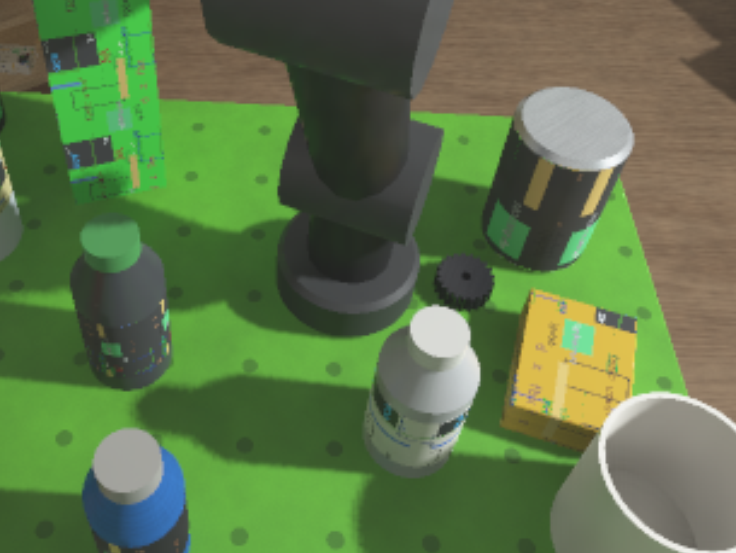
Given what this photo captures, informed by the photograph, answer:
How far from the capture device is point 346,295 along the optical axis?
0.538 meters

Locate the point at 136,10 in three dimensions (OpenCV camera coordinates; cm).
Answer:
(-13.6, -15.6, 48.9)

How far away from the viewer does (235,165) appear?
63.9 cm

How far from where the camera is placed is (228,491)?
1.623 ft

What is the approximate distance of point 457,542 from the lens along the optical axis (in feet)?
1.624

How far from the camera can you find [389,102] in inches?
14.18

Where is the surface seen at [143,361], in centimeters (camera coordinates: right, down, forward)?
(-13.0, 4.9, 50.2)

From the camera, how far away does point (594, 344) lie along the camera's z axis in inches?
21.51

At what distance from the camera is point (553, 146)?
1.735 feet

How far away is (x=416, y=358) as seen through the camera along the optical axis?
44.0cm

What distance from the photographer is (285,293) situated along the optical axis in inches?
21.88
